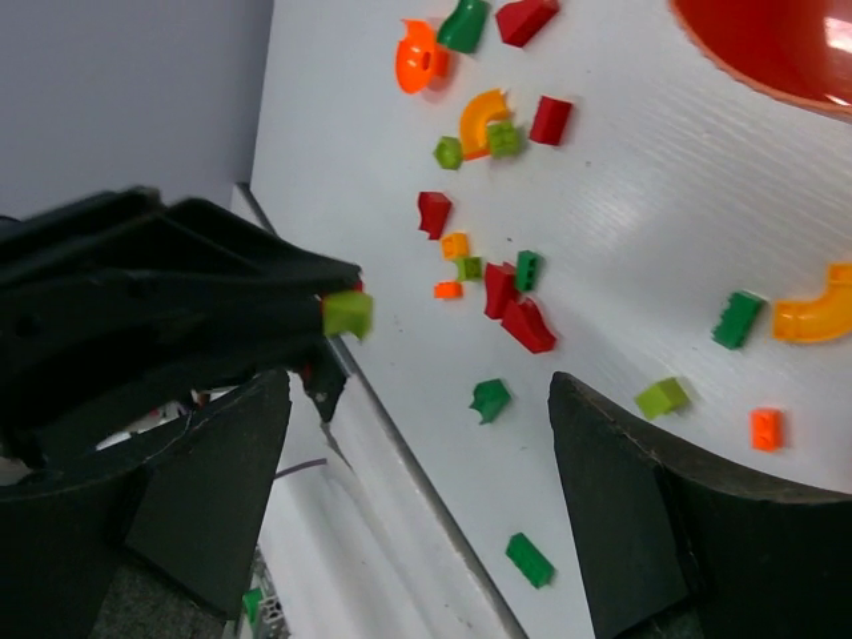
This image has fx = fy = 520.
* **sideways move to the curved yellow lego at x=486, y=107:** right: 3 centimeters
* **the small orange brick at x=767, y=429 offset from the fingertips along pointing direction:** 2 centimeters
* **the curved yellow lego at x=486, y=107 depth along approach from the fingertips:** 22 centimeters
